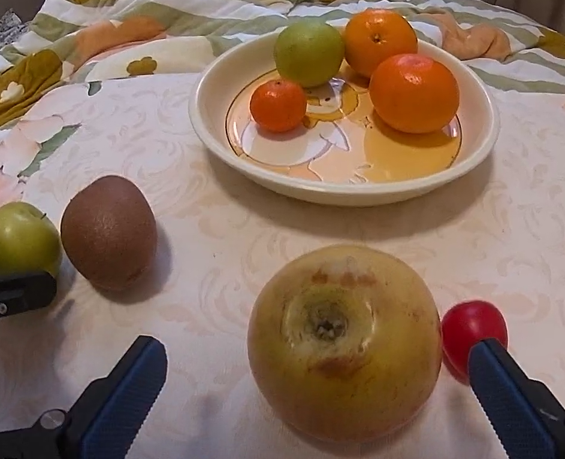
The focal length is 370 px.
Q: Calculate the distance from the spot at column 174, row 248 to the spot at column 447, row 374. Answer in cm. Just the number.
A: 15.2
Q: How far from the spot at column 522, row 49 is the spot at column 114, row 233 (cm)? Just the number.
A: 96.3
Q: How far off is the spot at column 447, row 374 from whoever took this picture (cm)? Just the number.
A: 14.2
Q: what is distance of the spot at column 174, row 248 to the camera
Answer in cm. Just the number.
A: 19.6
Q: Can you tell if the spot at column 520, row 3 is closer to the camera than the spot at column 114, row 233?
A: No
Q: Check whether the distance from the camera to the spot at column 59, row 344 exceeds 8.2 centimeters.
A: Yes
